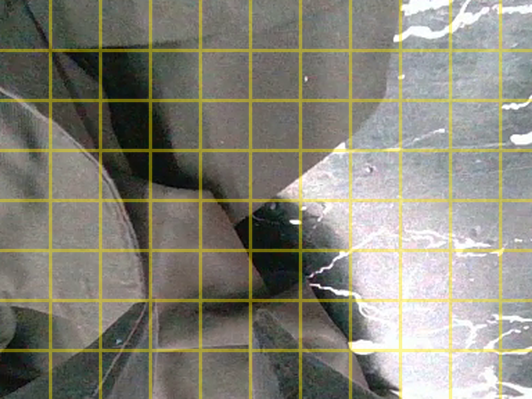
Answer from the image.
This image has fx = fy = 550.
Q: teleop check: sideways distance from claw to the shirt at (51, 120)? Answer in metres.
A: 0.034 left
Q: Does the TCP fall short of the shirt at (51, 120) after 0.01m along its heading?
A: Yes.
